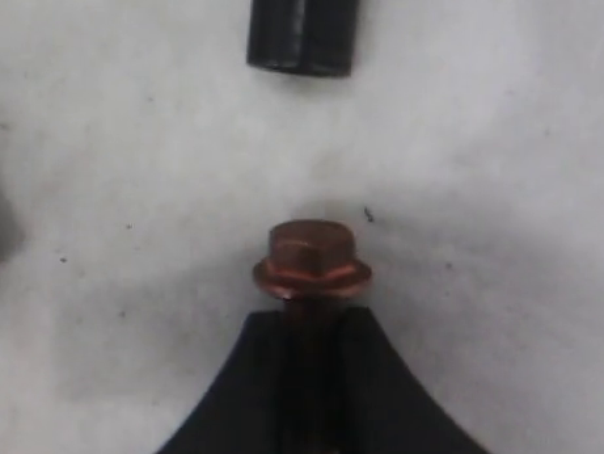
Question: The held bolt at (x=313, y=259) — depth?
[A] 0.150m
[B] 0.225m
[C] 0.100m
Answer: [C]

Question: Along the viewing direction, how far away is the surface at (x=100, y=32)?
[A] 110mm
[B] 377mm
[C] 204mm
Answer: [A]

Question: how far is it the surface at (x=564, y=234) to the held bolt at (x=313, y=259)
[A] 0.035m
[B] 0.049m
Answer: [B]

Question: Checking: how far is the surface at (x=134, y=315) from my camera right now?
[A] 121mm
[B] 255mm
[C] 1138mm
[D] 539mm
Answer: [A]

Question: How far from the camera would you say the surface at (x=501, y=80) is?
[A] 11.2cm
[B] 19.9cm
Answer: [A]

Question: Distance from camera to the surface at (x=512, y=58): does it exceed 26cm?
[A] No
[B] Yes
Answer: [A]

